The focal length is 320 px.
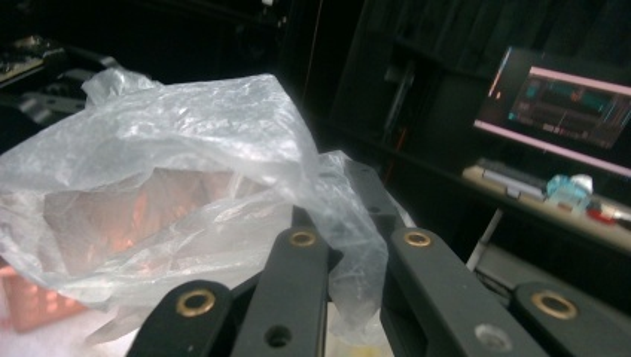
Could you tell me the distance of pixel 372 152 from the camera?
1.20 meters

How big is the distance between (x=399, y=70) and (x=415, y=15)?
0.986 ft

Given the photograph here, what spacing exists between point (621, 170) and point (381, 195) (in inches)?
61.72

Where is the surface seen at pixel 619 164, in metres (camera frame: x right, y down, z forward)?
(1.129, -0.052, 1.191)

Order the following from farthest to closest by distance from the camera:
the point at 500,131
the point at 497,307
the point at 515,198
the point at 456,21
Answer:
the point at 456,21
the point at 500,131
the point at 515,198
the point at 497,307

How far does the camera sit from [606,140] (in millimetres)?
1209

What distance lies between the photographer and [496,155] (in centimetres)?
158.9

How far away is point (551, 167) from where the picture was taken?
1.40 metres

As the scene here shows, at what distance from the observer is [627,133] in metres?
1.17

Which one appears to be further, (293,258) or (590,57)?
(590,57)

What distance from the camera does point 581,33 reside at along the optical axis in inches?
59.22

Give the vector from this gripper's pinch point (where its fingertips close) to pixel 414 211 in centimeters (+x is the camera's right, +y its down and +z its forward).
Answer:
(57.7, 19.2, 179.3)

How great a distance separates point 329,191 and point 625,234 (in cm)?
126.4

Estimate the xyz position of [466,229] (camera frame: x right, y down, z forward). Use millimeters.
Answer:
(750, 255, 1596)

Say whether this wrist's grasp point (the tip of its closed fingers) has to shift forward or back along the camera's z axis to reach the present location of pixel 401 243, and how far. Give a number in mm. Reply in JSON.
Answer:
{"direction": "back", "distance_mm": 41}

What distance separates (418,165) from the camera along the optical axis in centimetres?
110.2

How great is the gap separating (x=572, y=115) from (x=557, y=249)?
1.836ft

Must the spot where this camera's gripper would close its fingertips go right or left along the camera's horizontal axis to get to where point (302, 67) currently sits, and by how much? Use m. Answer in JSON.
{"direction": "left", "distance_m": 0.063}

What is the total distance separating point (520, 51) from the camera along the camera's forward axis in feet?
4.41

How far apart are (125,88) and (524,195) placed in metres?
1.20

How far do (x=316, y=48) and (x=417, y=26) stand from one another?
2.337 feet

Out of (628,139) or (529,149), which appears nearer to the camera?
(628,139)

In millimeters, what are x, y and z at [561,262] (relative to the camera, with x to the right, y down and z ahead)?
(1048, 358, 1362)

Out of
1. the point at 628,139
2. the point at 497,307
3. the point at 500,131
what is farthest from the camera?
the point at 500,131

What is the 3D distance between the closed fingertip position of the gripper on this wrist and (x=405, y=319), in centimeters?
4.9

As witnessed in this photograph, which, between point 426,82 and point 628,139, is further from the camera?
point 426,82

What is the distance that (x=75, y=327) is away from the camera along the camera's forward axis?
335mm
